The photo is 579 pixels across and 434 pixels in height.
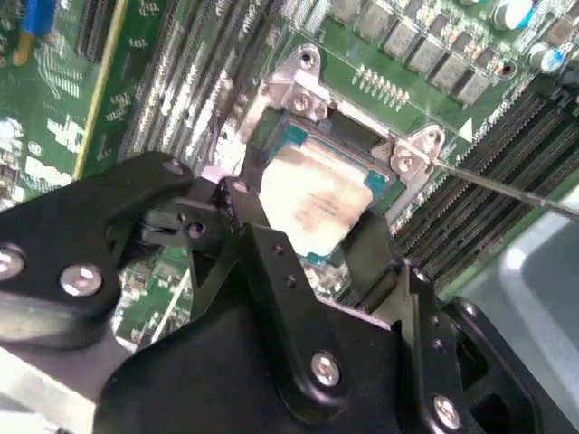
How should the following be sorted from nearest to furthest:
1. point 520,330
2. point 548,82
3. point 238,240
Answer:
point 238,240 → point 548,82 → point 520,330

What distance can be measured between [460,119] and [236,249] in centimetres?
9.8

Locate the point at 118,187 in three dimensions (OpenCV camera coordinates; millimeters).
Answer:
(-42, -7, 87)

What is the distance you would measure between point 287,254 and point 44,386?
0.05m

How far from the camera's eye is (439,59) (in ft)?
0.39

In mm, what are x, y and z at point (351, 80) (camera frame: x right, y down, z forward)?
(23, -48, 129)

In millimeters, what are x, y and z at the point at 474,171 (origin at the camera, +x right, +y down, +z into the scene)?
(75, -17, 143)

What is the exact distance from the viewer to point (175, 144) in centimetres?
14.5

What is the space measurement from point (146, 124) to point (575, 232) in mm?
176

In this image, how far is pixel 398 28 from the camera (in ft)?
0.37

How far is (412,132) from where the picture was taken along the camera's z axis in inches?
5.42

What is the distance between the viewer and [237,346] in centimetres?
6.8

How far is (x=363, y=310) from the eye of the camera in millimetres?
125

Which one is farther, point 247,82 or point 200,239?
point 247,82

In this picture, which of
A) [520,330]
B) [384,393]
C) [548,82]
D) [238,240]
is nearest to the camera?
[384,393]

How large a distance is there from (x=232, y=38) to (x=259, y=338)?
10.1 cm

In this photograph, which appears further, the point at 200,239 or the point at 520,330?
the point at 520,330

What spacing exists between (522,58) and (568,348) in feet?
0.33

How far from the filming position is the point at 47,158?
6.06 inches

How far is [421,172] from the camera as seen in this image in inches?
5.66

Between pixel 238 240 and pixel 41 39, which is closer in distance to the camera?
pixel 238 240

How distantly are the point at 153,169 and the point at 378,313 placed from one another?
82mm

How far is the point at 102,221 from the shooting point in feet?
0.25
